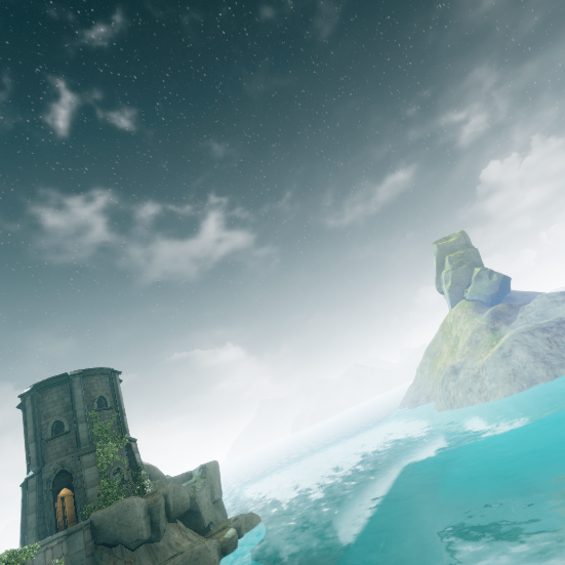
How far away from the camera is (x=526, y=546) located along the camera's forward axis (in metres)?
20.2

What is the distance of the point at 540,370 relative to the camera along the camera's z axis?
30.3m

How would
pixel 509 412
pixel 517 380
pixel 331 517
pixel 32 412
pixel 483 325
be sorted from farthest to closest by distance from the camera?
pixel 331 517, pixel 483 325, pixel 517 380, pixel 509 412, pixel 32 412

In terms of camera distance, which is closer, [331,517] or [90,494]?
[90,494]

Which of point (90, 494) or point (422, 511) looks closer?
point (90, 494)

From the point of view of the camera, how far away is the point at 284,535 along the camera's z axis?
46.9m

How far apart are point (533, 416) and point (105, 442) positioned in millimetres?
32912

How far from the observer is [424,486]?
108 ft

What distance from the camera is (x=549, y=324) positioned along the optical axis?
1332 inches

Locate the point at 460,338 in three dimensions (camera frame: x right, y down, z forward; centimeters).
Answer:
(2798, 892, 5286)

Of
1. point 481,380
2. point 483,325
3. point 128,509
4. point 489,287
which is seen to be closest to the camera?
point 128,509

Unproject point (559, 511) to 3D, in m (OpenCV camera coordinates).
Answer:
(16.52, 13.71, 20.43)

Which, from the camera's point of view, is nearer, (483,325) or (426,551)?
(426,551)

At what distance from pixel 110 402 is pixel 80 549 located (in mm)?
9942

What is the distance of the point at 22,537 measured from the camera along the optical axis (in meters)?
21.4

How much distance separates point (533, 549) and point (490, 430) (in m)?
9.58

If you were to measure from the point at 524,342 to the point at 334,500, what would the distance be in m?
40.0

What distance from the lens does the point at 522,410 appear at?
28.4 meters

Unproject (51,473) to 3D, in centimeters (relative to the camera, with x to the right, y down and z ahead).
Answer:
(-1515, 1251, 2113)

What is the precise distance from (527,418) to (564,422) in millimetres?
2796

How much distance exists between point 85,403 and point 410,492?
103 feet

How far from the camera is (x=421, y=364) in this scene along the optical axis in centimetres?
6505

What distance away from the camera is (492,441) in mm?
27445
